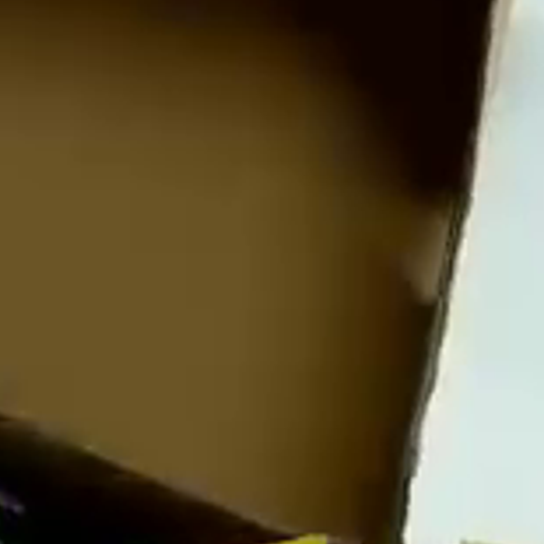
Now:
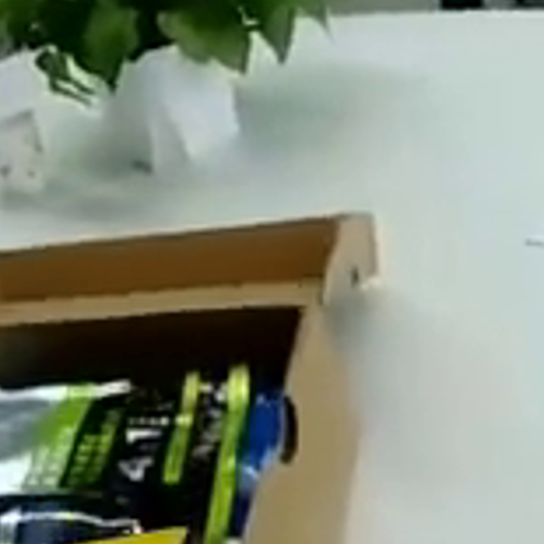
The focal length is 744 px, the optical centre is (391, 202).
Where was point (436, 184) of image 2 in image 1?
out of view
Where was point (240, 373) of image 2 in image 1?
out of view
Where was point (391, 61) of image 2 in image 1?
out of view
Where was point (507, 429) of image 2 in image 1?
out of view
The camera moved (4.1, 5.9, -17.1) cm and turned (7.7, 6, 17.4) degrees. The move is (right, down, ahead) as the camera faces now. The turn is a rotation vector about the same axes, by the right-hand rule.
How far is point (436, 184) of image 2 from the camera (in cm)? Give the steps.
In image 1: out of view, so can't triangulate
Estimated depth ≈ 60.3 cm
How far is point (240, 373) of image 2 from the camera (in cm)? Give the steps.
In image 1: out of view, so can't triangulate
Estimated depth ≈ 32.7 cm
